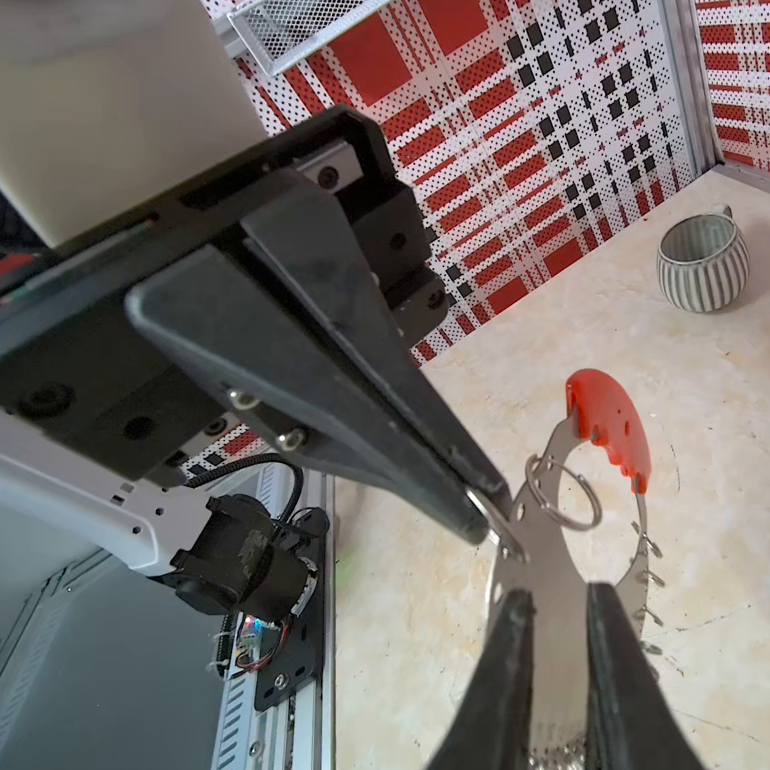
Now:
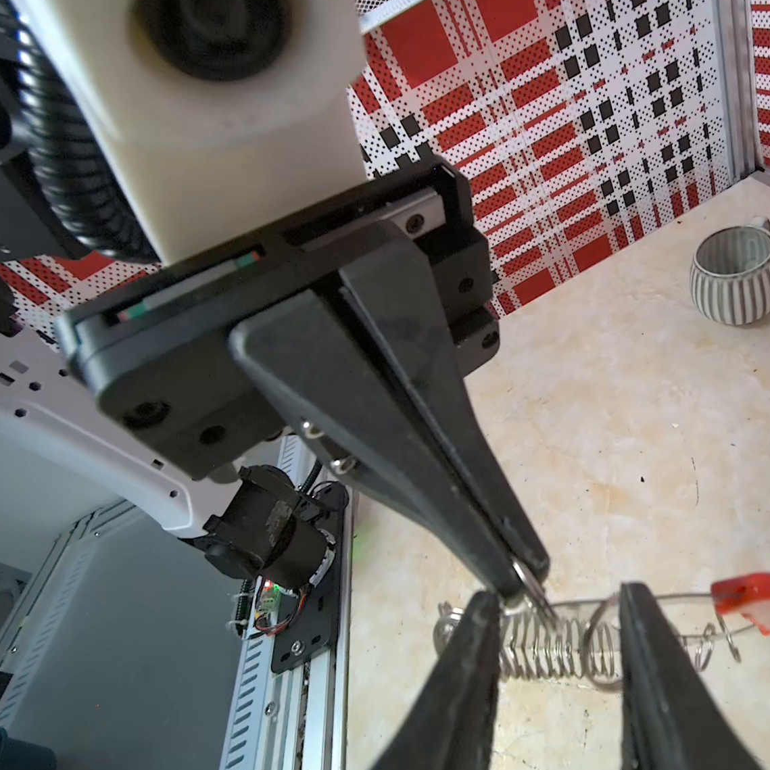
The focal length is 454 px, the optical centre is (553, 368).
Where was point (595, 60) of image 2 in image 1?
[549, 67]
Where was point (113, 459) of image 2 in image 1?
[70, 497]
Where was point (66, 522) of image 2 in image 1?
[36, 581]
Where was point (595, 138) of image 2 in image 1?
[555, 143]
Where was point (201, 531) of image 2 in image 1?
[169, 567]
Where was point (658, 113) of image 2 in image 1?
[615, 115]
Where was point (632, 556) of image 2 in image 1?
[617, 549]
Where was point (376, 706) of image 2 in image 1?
[365, 733]
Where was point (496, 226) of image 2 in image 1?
[464, 238]
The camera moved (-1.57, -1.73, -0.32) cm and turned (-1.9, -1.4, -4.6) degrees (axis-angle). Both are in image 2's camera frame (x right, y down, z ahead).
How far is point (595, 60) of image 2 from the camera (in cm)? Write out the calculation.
Same point in image 1: (549, 67)
Lens distortion: small, but non-square pixels can throw off triangulation
Estimated depth: about 62.3 cm
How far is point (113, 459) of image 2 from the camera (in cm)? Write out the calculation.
Same point in image 1: (70, 497)
Lens distortion: small, but non-square pixels can throw off triangulation
Estimated depth: about 36.2 cm
